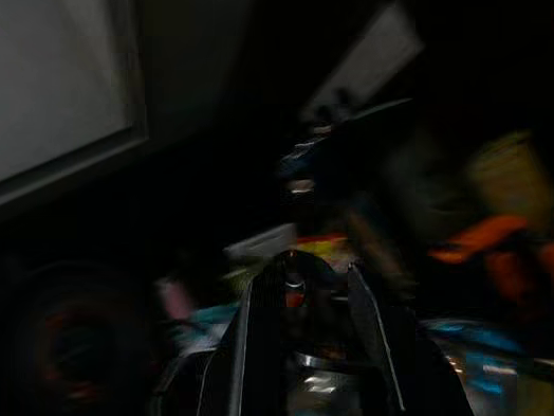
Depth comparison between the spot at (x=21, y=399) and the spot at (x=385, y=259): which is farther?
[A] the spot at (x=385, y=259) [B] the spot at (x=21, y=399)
[B] the spot at (x=21, y=399)
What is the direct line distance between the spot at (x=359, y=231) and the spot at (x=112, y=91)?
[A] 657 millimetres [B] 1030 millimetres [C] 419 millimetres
[A] 657 millimetres
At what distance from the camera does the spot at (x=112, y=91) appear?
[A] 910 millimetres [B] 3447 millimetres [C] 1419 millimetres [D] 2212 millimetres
[A] 910 millimetres
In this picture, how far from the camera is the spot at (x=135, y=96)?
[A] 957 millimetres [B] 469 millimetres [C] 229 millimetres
[A] 957 millimetres
